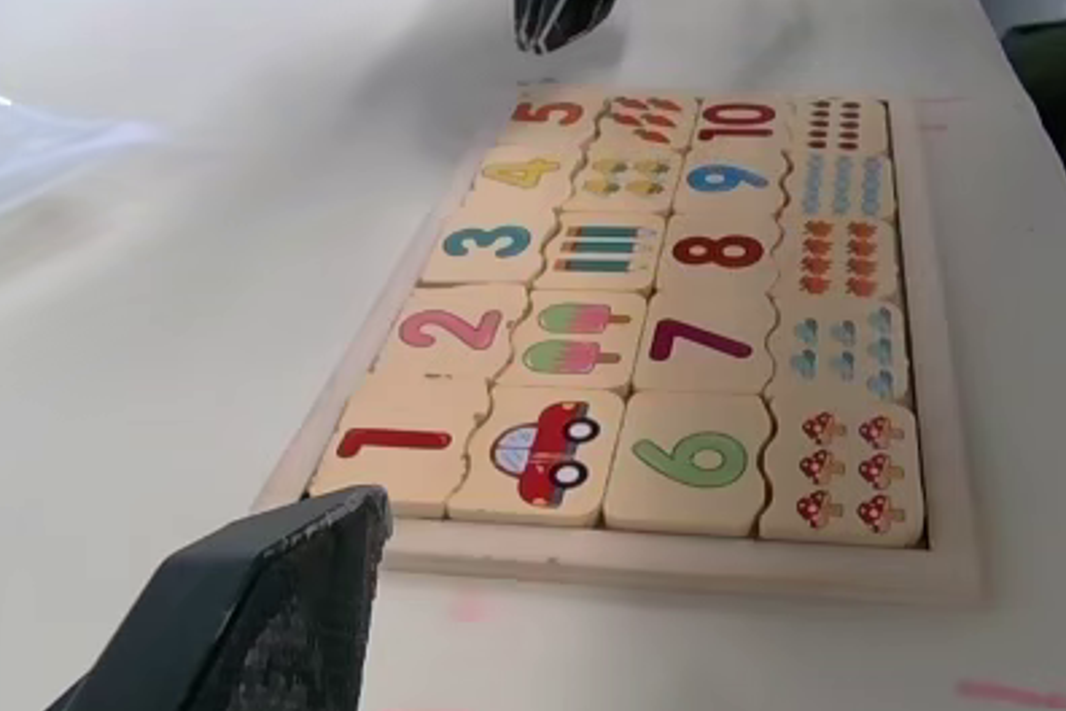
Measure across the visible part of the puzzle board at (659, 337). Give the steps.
Actual span ≈ 12.6 cm
Opposite edges: (369, 322), (949, 353)
Span in the image = √((949 - 369)² + (353 - 322)²) = 581 px
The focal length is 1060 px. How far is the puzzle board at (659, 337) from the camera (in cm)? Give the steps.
Depth = focal length × actual span / span in the image = 1060 × 12.6 / 581 = 23.0 cm
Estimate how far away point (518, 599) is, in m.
0.18
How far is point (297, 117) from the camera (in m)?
0.34
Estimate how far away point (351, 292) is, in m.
0.25
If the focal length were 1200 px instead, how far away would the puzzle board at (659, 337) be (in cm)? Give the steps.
Depth = focal length × actual span / span in the image = 1200 × 12.6 / 581 = 26.0 cm
